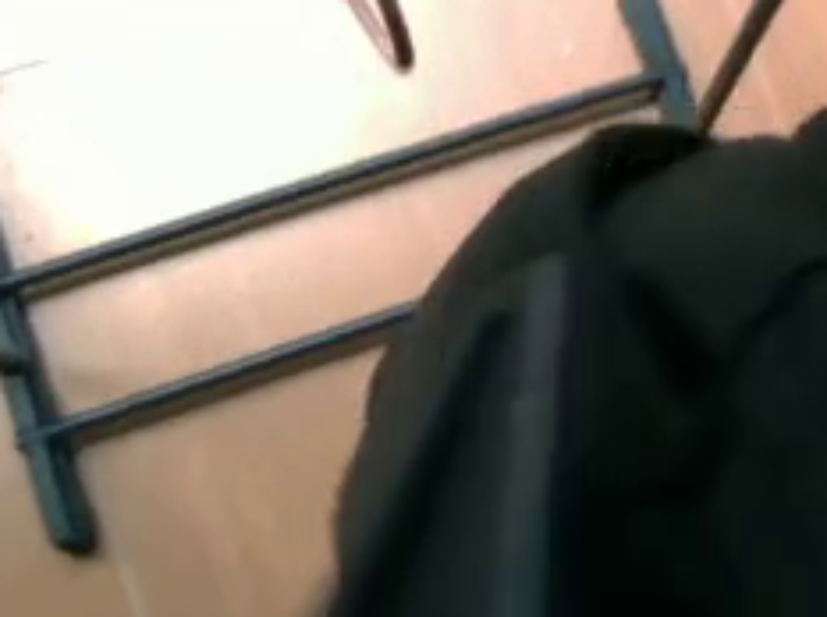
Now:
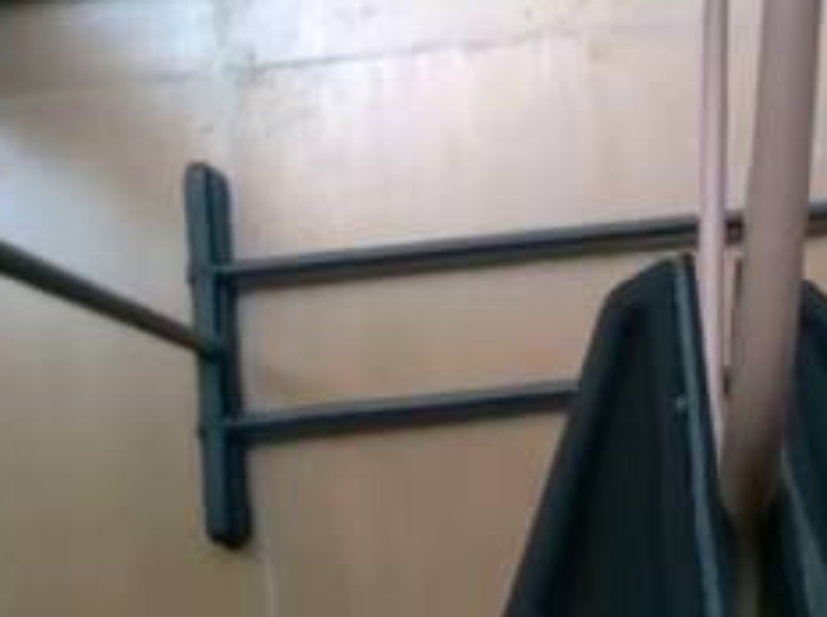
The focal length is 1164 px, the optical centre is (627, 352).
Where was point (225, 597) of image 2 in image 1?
[84, 603]
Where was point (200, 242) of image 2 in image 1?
out of view
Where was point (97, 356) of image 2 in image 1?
out of view
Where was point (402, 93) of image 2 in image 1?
[148, 70]
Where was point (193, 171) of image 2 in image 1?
out of view
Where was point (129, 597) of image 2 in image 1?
out of view
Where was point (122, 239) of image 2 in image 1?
out of view
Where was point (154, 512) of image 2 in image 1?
out of view
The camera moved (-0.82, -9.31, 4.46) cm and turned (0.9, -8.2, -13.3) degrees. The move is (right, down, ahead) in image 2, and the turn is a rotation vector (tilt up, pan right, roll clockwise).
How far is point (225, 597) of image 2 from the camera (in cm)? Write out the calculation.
Match in image 1: (84, 603)
Lens distortion: small
Without the rotation = (84, 603) rotated by (-0.9, 8.2, 13.3) degrees = (231, 501)
Parallax in y = 501 - 597 = -96 px
Pixels from centre = 501 - 352 = 149 px
Depth = (focal length × move down - pixels from centre × move ahead) / parallax = (1164 × (-9.31) - 149 × 4.46) / (-96) = (-10836.84 - 664.54) / (-96) = -11501.38 / (-96) = 119.8 cm
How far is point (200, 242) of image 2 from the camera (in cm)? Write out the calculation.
Match in image 1: out of view, so can't triangulate
Depth ≈ 122.4 cm
